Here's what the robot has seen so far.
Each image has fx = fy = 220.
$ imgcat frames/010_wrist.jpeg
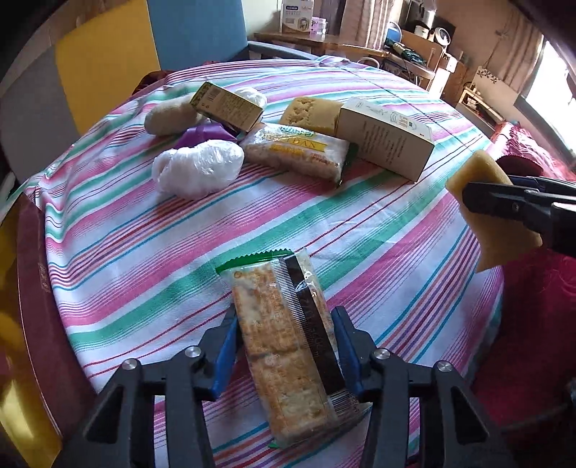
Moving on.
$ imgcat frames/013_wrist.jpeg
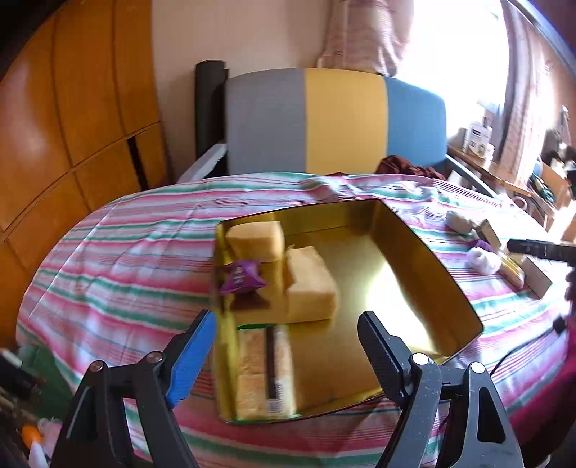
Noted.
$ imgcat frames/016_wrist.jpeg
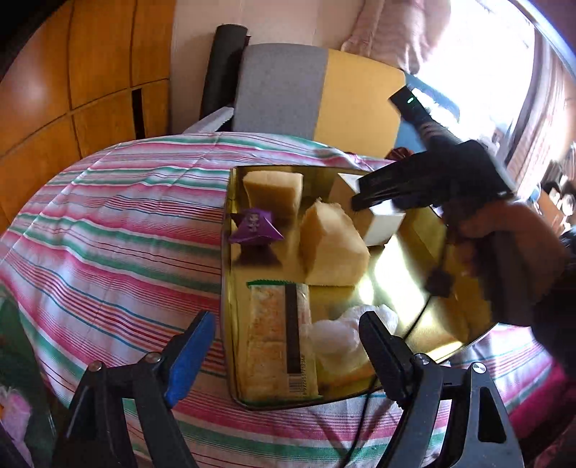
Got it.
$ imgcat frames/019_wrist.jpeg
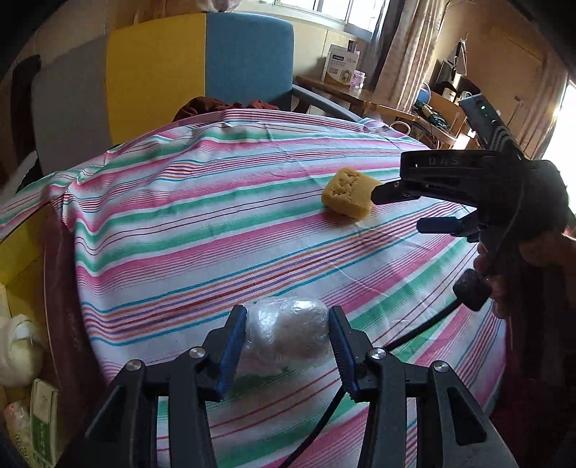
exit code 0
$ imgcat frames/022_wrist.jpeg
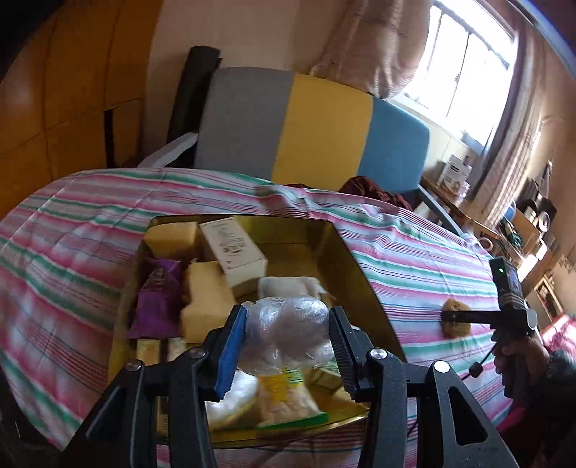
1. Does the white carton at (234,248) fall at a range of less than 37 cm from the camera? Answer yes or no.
yes
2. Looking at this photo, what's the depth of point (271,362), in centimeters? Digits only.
11.1
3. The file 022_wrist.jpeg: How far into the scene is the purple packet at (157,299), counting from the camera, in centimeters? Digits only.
19.6
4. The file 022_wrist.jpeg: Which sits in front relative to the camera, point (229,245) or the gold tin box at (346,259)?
point (229,245)
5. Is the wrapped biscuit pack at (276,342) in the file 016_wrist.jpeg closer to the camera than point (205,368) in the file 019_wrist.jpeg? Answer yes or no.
no
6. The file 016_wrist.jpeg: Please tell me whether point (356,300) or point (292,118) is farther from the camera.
point (292,118)
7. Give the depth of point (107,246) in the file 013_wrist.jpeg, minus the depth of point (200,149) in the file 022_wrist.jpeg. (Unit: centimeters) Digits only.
-50.3
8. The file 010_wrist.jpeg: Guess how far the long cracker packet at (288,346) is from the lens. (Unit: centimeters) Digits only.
9.7
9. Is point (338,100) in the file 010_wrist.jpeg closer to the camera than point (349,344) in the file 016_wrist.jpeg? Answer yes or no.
no
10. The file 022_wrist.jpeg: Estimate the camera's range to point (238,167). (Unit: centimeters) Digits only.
92.6
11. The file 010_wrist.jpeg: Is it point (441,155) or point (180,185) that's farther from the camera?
point (441,155)
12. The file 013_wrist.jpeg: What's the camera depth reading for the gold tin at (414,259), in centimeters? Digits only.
27.6
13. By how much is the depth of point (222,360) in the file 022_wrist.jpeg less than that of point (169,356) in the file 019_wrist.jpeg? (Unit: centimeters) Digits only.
4.8
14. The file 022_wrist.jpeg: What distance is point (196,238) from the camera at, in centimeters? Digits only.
26.3
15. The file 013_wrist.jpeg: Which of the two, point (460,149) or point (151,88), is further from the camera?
point (460,149)
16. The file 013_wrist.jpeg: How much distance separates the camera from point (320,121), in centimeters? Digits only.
84.1
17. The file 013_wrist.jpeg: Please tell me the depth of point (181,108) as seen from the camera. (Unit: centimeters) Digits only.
100.7
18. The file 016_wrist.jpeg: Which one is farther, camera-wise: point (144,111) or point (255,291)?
point (144,111)
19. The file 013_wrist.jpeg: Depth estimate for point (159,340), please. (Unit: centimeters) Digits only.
22.7
